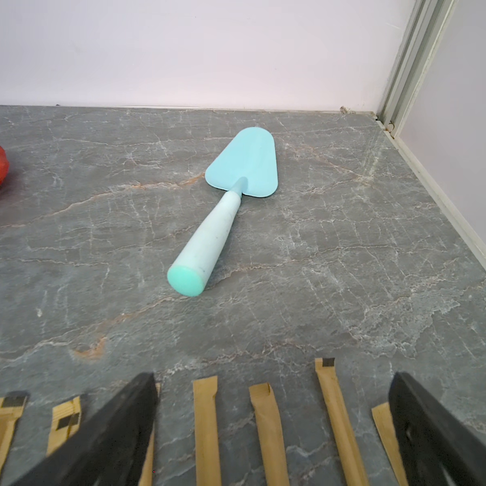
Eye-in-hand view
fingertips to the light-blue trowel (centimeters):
15.8
